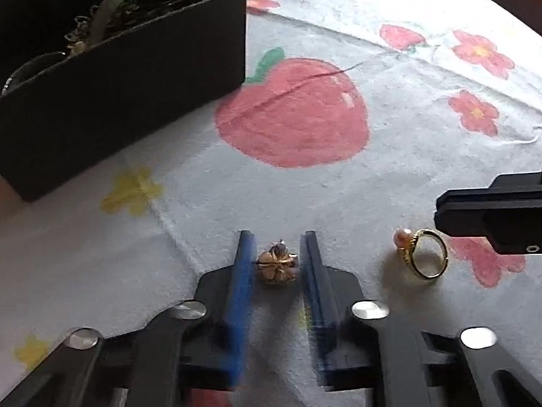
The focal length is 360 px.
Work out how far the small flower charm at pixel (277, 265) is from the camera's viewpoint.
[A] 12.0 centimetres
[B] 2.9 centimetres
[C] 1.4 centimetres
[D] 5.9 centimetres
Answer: A
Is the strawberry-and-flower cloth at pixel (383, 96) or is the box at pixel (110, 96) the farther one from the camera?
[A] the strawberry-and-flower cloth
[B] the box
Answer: A
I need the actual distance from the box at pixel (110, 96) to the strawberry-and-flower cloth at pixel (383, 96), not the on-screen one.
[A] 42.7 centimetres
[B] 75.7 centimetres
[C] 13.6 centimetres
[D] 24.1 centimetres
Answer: C
